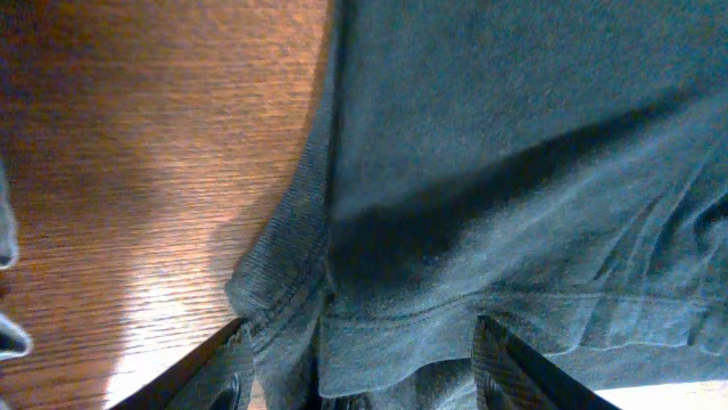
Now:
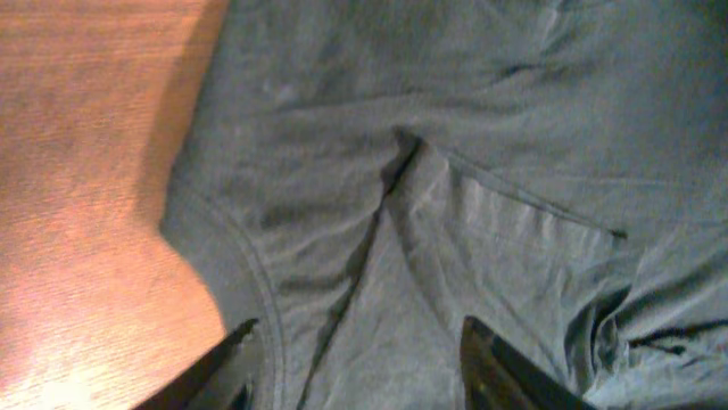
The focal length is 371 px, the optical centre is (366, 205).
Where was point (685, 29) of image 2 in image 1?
out of view
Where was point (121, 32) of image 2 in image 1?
out of view
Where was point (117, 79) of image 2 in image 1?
out of view
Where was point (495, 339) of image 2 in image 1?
on the gripper
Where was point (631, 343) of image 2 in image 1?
out of view
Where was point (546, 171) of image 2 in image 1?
out of view
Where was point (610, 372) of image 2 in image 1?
out of view
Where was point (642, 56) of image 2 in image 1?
out of view
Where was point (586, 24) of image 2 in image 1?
out of view
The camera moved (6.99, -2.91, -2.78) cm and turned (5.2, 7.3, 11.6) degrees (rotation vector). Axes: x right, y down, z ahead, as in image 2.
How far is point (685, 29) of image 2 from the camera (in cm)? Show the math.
Match in image 1: out of view, so can't triangulate
Depth: about 24.0 cm
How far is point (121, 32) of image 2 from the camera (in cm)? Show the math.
Match in image 1: out of view, so can't triangulate
Depth: about 13.9 cm
